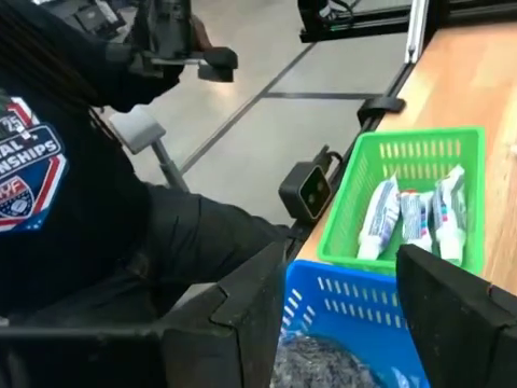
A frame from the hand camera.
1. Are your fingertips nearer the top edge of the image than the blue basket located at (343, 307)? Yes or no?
yes
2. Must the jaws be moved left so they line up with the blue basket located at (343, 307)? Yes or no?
no
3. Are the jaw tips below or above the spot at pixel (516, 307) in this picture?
above
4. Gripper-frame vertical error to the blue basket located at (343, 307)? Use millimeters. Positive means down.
118
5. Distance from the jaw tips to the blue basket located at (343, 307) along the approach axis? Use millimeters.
123
